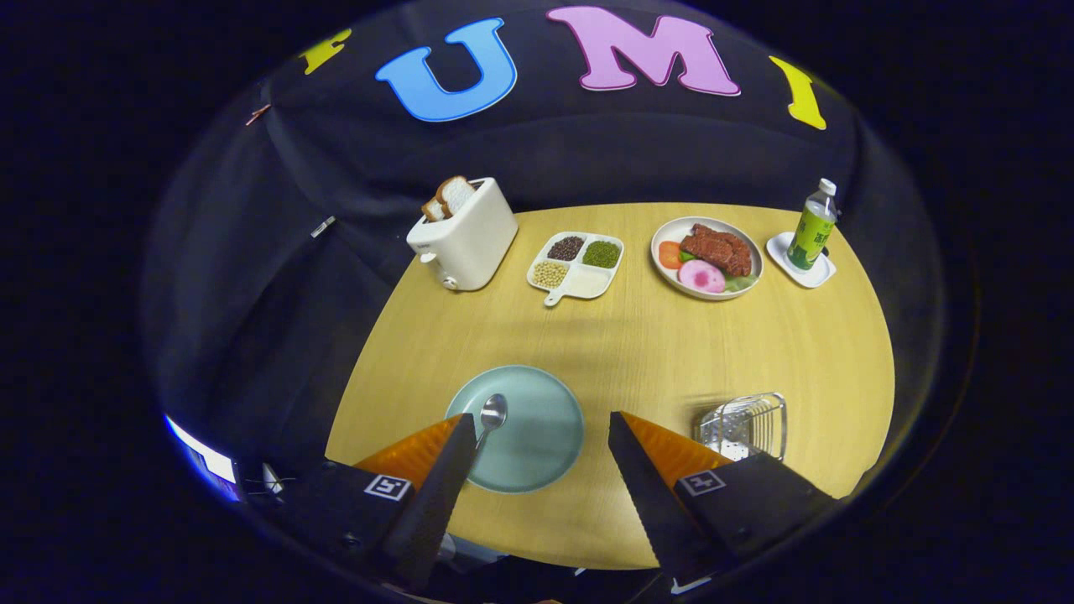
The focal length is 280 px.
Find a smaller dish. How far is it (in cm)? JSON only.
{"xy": [587, 279], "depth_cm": 46.9}
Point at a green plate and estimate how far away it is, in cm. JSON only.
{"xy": [531, 450], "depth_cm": 31.6}
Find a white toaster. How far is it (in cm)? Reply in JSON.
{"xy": [460, 244], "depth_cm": 45.4}
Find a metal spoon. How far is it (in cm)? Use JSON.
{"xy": [493, 409], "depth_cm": 36.6}
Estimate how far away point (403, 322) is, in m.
0.57
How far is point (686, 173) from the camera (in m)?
0.51
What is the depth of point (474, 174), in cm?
62.1
